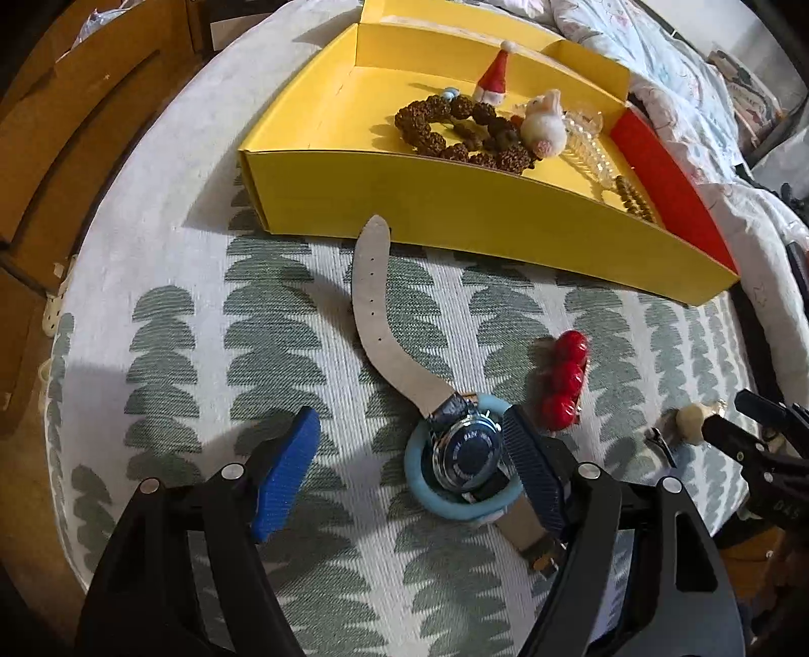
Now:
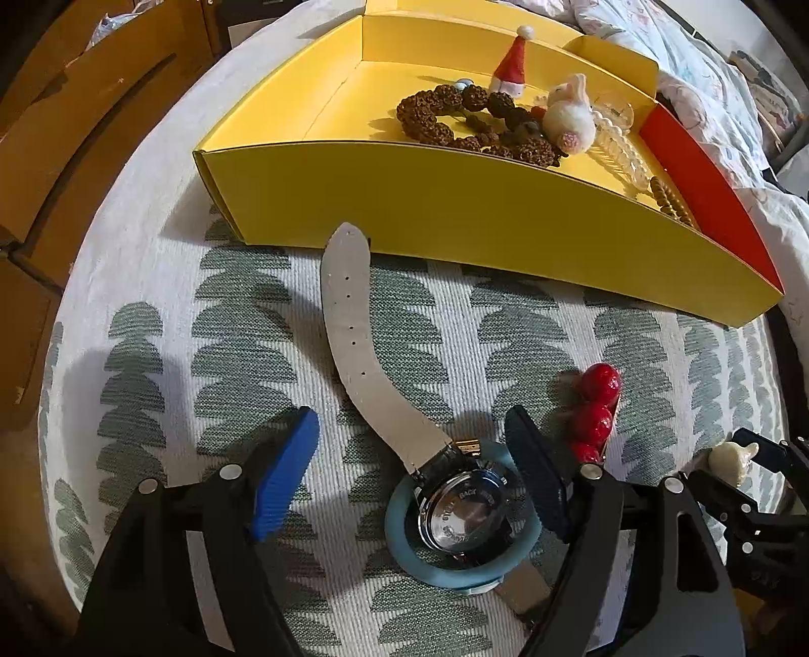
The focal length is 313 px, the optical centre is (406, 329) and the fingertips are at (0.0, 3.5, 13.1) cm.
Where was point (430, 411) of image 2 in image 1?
[434, 370]
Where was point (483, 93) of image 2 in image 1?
[469, 104]
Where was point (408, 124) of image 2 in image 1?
[407, 132]
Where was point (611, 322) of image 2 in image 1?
[578, 298]
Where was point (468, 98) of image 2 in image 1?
[456, 108]
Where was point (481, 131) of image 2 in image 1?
[467, 137]
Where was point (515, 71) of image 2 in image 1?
[498, 81]
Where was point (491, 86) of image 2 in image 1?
[475, 94]
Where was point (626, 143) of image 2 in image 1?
[594, 147]
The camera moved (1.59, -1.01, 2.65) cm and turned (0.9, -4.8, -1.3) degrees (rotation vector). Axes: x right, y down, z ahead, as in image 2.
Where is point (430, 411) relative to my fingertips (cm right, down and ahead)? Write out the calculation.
Match in image 1: (434, 370)
Lens distortion: small
With the camera's turn undone = (434, 370) rotated by (-0.9, 4.8, 1.3) degrees = (460, 376)
Disparity in y = 376 - 411 = -35 px
Pixels from centre = 376 - 329 = 47 px
Depth = (focal length * move down - pixels from centre * move ahead) / disparity = (313 * (-1.01) - 47 * 2.65) / (-35) = (-316.13 - 124.55) / (-35) = -440.68 / (-35) = 12.6 cm
Right of the camera = (x - centre x) * depth / focal length = (430 - 406) * 12.6 / 313 = 1.0 cm
Down from the camera = (y - centre y) * depth / focal length = (411 - 329) * 12.6 / 313 = 3.3 cm
Offset = (right, down, depth) - fingertips = (1.0, 3.3, 12.6) - (0.0, 3.5, 13.1) = (1.0, -0.2, -0.5) cm
Is that point where the fingertips would close? yes
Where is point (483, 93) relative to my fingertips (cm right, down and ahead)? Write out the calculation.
Match in image 1: (469, 104)
Lens distortion: too large to triangulate
Depth by eye ≈ 15.7 cm
Right of the camera ≈ 5.0 cm
Down from the camera ≈ -15.4 cm
Offset = (right, down, depth) - fingertips = (5.0, -15.4, 15.7) - (0.0, 3.5, 13.1) = (5.0, -18.9, 2.6) cm
Is that point where the fingertips would close? no
